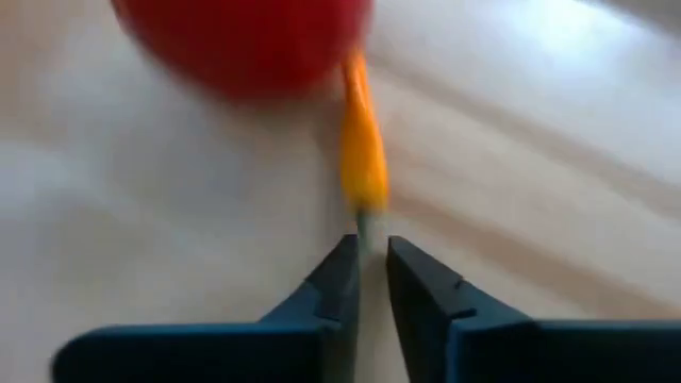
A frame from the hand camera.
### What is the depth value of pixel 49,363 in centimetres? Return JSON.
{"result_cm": 10.1}

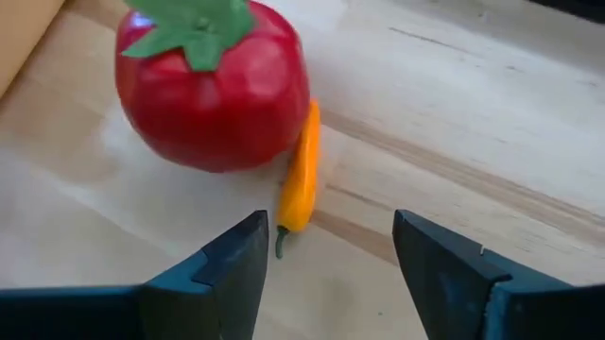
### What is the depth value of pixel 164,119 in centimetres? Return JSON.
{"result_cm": 9.3}

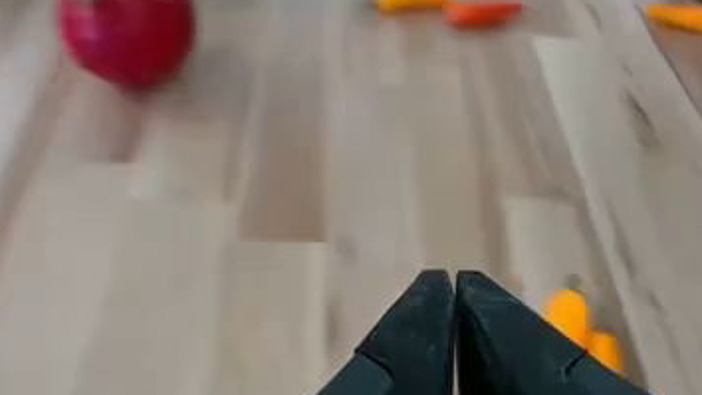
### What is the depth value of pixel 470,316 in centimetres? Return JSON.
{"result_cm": 8.5}

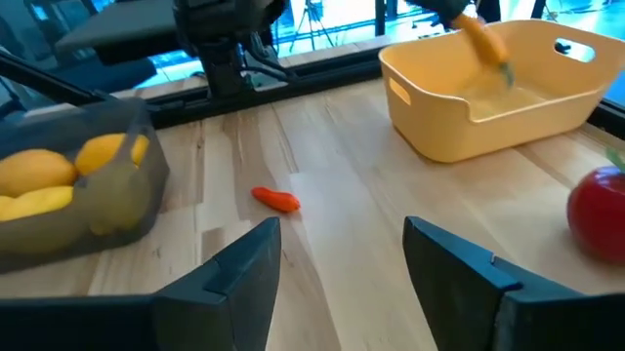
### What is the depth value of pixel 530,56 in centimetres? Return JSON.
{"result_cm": 36.9}

